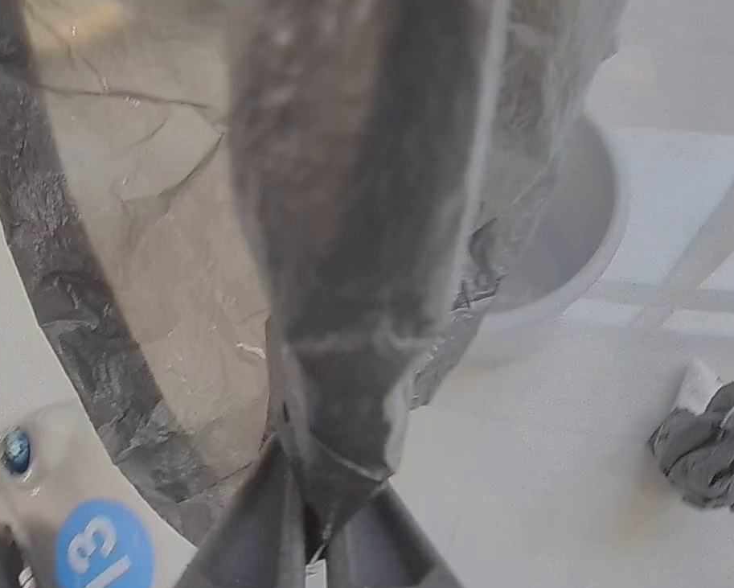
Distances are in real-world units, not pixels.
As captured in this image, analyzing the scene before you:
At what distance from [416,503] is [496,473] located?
0.09 meters

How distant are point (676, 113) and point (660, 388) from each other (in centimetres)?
37.3

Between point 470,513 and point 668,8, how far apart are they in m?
0.82

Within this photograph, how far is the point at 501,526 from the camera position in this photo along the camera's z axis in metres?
0.41

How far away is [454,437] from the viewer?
1.505 feet

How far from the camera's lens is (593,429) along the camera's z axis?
1.372 ft

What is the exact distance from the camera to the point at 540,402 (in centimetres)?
44.7

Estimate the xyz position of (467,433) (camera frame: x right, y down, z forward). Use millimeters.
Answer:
(111, 154, 457)

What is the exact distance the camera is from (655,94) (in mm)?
504

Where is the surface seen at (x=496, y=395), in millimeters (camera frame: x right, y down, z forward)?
(144, 114, 463)

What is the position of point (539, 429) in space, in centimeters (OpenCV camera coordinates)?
(18.5, 14.8, 43.6)

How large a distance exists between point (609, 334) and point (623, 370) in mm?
42

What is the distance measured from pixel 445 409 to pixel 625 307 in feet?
0.76

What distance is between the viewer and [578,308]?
46.5 cm

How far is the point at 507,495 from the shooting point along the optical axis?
0.42 m

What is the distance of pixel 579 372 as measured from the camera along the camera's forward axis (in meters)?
0.44

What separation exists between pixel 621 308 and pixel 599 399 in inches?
4.09

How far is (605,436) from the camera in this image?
1.352 ft
